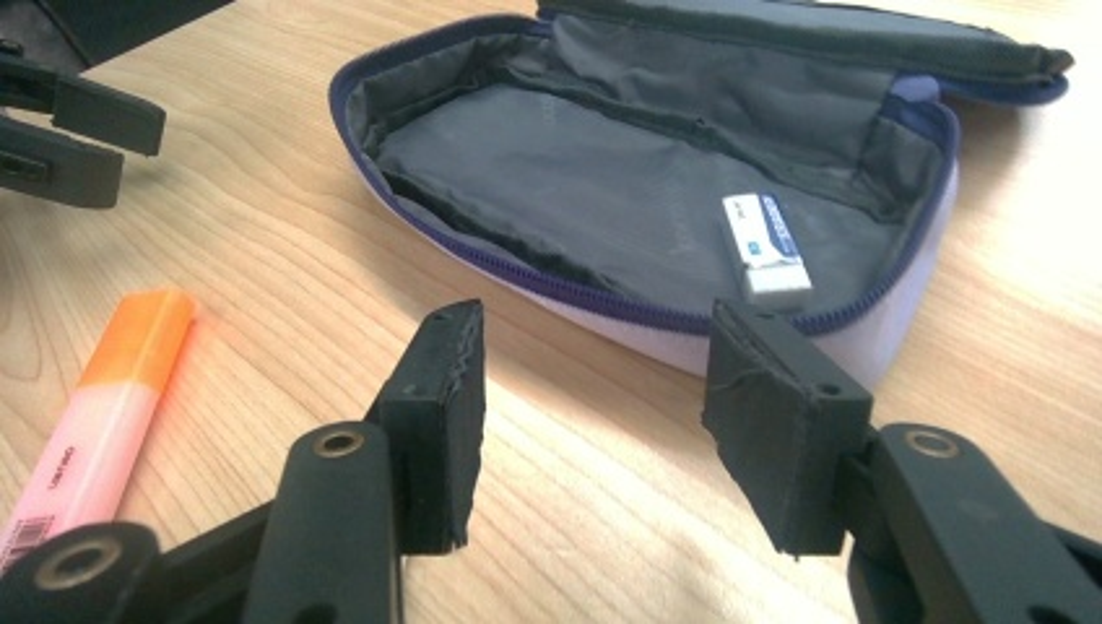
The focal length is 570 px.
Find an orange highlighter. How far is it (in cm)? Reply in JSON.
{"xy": [71, 497], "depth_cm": 15.4}
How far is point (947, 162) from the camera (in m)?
0.154
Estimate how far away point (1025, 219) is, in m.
0.191
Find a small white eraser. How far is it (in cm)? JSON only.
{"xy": [768, 253], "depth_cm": 17.3}
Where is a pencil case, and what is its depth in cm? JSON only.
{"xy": [560, 133], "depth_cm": 24.3}
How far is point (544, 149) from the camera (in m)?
0.237
